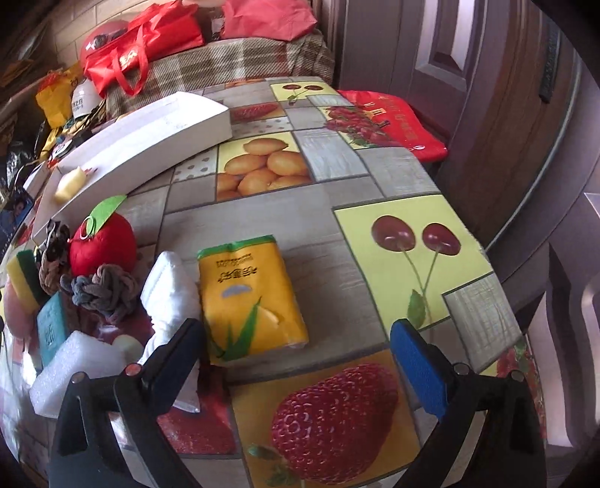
> I need the width of the yellow tissue pack at (253, 315). Use cm. No need to be exact.
Looks like 5 cm.
> Calculate the distance from the green leaf at (415, 314) to the yellow tissue pack at (253, 315). Use cm. No need to be exact.
Around 11 cm, point to point.
> Quick one: depth of the green leaf at (415, 314) in cm? No need to be exact.
It's roughly 14 cm from the lens.
